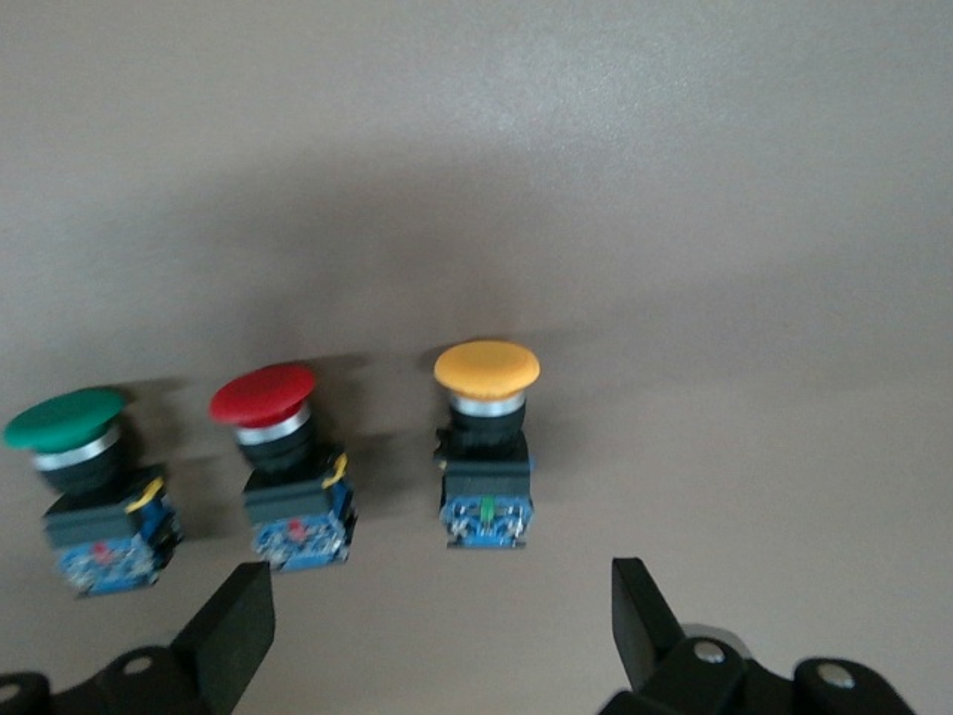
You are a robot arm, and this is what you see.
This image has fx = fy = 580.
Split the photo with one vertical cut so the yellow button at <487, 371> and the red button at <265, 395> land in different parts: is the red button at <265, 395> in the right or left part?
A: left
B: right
A
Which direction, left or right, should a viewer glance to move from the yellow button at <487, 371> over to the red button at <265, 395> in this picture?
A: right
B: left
B
